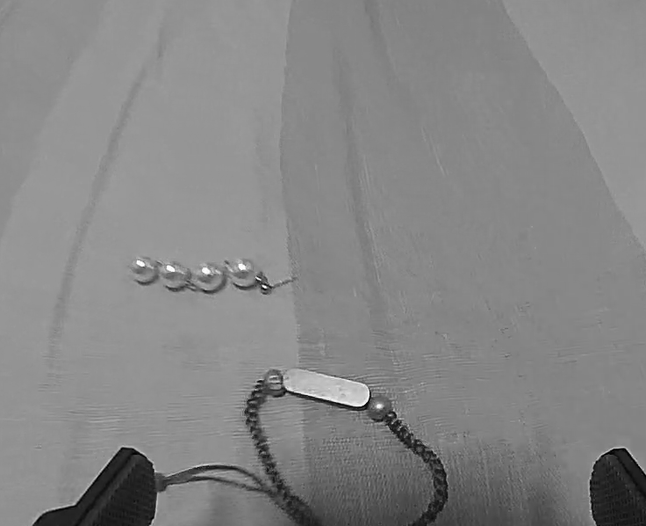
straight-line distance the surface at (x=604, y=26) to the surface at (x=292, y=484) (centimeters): 32.5
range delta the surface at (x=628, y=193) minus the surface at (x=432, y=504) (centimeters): 6.3
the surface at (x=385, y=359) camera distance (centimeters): 18.2
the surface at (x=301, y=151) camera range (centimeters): 24.3
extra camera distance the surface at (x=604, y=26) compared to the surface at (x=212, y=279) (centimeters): 9.4
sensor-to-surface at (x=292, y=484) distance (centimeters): 16.0
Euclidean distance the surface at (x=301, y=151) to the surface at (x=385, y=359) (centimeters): 10.8
